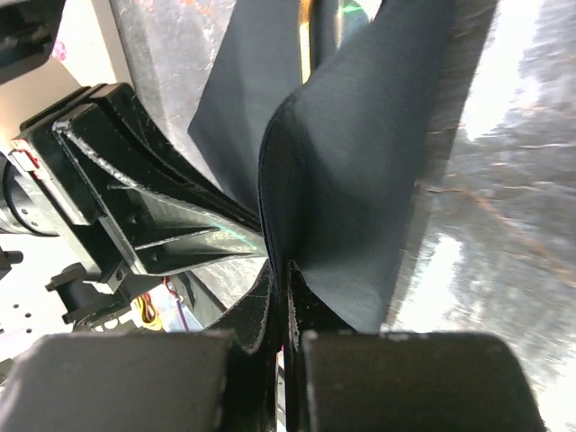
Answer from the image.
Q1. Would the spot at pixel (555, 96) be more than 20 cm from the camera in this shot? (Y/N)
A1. N

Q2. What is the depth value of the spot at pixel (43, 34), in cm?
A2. around 16 cm

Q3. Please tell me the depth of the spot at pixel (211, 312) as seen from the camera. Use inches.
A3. around 18 in

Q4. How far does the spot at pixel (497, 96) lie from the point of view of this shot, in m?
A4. around 0.09 m

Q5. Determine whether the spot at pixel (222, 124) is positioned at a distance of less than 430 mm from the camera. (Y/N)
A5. Y

